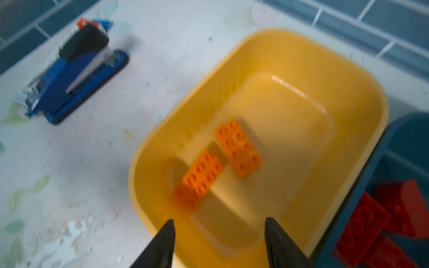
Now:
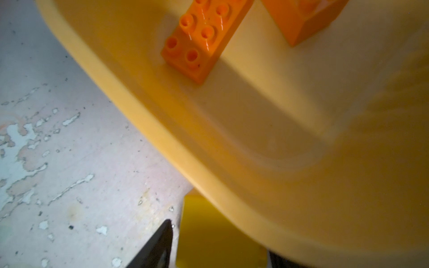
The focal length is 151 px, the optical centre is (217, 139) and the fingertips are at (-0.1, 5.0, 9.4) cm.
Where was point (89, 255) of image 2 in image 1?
out of view
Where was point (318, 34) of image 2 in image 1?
[254, 171]
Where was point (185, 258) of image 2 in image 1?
out of view
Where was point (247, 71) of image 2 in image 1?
[219, 193]
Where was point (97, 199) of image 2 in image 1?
out of view
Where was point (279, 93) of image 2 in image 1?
[235, 204]
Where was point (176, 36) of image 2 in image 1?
[183, 190]
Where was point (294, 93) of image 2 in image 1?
[242, 204]
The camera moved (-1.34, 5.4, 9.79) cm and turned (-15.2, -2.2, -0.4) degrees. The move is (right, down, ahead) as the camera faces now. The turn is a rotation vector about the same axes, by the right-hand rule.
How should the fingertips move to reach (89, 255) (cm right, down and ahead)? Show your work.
Match in image 1: out of view, so can't triangulate
Depth by eye ≈ 11.0 cm
Right of the camera ≈ -9.4 cm
Down from the camera ≈ 7.9 cm
From the fingertips = (right, down, depth) − fingertips = (-9.4, 7.9, 11.0) − (-0.1, 5.0, 9.4) = (-9.3, 2.9, 1.6) cm
Between the fingers? no
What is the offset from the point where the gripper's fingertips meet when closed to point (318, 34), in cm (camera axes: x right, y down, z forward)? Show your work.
Match in image 1: (254, 171)
Lens distortion: small, but non-square pixels can throw off triangulation
Depth by eye ≈ 10.4 cm
Right of the camera ≈ 6.9 cm
Down from the camera ≈ -6.8 cm
From the fingertips = (right, down, depth) − fingertips = (6.9, -6.8, 10.4) − (-0.1, 5.0, 9.4) = (7.0, -11.8, 1.0) cm
Between the fingers? no
